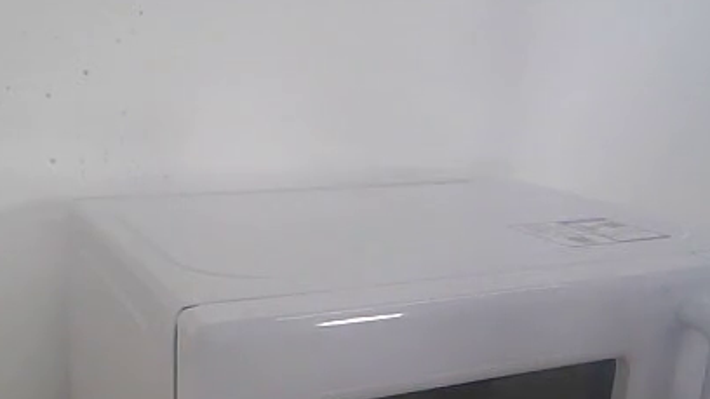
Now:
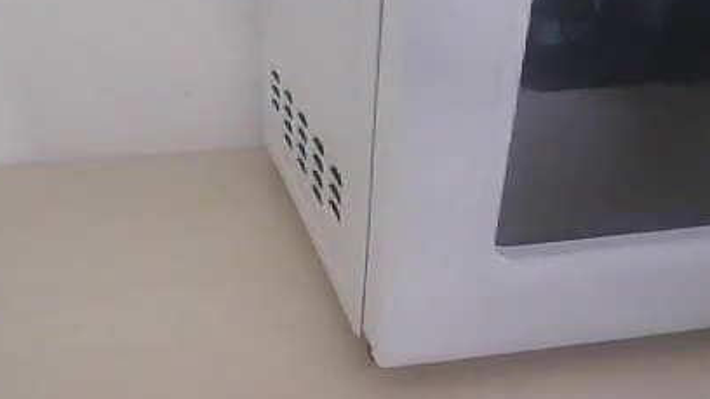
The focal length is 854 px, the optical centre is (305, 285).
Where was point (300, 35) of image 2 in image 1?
out of view
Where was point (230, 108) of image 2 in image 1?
out of view
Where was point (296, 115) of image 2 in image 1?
out of view
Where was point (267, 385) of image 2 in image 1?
out of view
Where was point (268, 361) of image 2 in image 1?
out of view
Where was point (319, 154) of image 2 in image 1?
out of view
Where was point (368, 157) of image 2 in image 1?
out of view
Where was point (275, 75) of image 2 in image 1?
out of view
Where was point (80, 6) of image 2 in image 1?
out of view
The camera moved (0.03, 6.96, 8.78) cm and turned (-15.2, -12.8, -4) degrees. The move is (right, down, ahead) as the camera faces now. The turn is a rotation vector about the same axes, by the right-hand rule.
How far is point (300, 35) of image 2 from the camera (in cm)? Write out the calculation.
In image 1: out of view, so can't triangulate
Depth ≈ 48.1 cm
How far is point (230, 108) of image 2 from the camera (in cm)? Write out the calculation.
In image 1: out of view, so can't triangulate
Depth ≈ 64.4 cm
